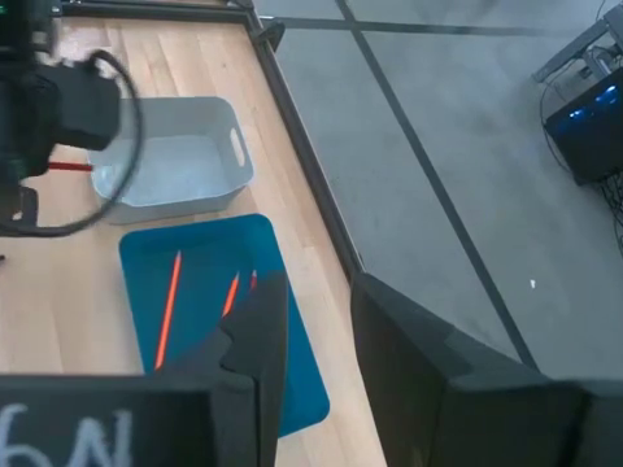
Distance from pixel x=526, y=78 to pixel x=85, y=201? (Unit: m)
Answer:
Roughly 3.06 meters
What is the distance between the camera and pixel x=597, y=306? (Unit: m)
Answer:
Roughly 2.20 meters
Estimate the distance from the camera to pixel x=438, y=66. (Unit: m)
Answer:
Roughly 2.51 meters
At what distance from the camera does pixel x=268, y=300 appear? (Unit: m)
Answer:
Roughly 0.09 meters
depth of pixel x=525, y=136
(Unit: m)
Answer:
Roughly 2.58 meters
